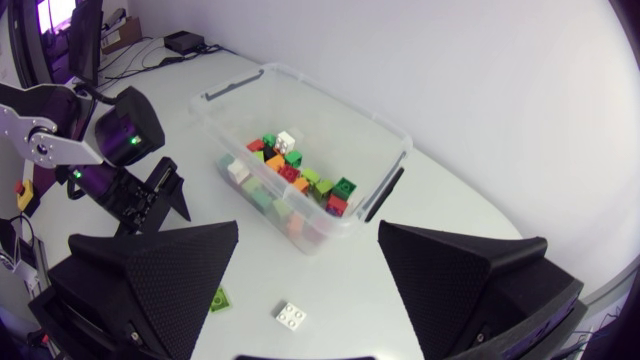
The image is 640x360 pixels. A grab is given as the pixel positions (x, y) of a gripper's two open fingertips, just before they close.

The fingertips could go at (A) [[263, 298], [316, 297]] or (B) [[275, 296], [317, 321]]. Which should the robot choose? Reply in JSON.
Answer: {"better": "B", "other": "slips"}

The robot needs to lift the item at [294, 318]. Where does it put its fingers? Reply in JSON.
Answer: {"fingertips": [[275, 306], [305, 327]]}

